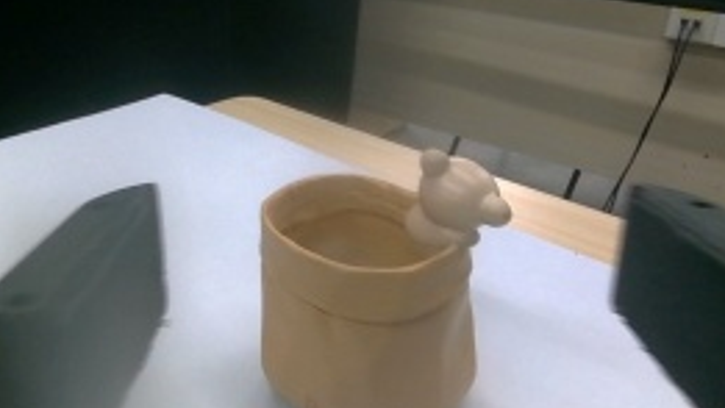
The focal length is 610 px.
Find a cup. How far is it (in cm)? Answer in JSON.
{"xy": [368, 317], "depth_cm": 19.0}
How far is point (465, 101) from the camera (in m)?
1.59
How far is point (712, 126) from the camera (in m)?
1.25
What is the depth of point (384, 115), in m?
1.77
